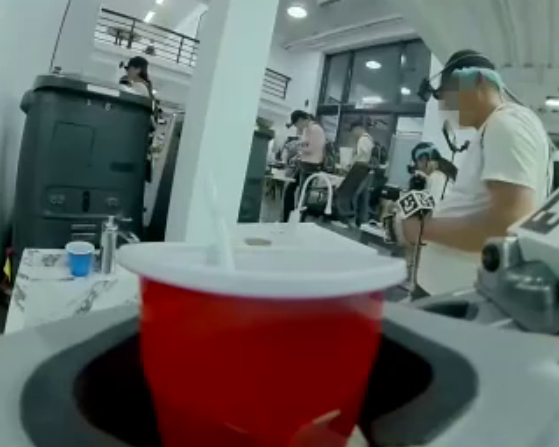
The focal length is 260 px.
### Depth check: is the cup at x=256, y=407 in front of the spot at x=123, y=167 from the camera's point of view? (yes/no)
yes

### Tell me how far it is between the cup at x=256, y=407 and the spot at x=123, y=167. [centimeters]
About 118.7 cm, straight-line.

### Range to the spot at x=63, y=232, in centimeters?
89.8 cm, roughly.

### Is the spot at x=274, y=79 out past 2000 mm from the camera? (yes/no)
yes

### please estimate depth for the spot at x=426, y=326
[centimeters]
Somewhere near 8.3 cm.

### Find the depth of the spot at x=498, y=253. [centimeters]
14.2 cm.

